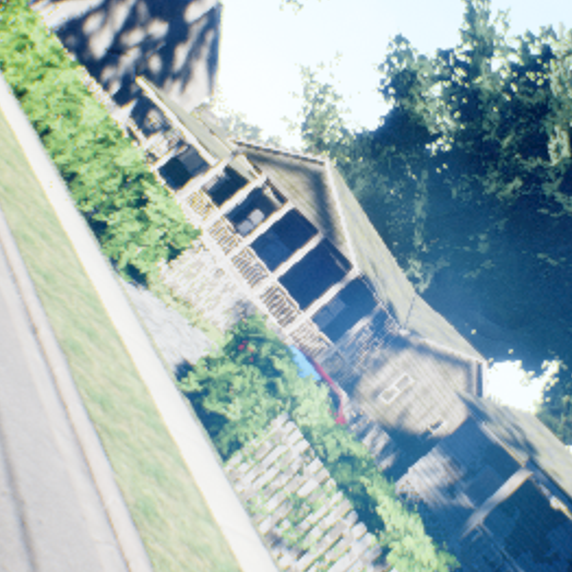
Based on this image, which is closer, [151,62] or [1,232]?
[1,232]

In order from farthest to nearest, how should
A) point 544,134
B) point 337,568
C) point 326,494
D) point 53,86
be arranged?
1. point 544,134
2. point 53,86
3. point 326,494
4. point 337,568

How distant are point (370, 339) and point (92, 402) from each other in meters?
21.7

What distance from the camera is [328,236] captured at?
2640cm

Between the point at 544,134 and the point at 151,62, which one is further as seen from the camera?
the point at 544,134

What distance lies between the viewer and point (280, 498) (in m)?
9.95

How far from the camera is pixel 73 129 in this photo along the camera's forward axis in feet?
59.7

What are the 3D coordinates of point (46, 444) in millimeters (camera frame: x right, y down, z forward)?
(-2157, 1459, 6975)

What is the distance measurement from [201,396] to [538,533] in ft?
57.8

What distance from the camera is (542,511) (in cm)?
2462

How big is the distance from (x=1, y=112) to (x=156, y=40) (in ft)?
115

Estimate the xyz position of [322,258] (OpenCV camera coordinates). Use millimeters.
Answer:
(1808, -1274, 31676)

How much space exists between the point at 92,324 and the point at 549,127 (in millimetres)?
51676

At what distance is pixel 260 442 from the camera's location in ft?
34.8

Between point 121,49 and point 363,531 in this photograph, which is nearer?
point 363,531

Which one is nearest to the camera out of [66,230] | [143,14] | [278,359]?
[278,359]

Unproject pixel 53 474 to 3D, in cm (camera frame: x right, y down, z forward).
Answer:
(-199, 166, 664)

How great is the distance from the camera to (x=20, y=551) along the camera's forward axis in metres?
5.41

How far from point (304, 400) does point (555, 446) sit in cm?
2264

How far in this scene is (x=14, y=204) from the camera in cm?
1194

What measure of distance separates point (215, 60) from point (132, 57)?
6144 millimetres

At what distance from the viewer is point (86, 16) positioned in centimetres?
4727

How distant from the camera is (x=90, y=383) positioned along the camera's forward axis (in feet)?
28.6
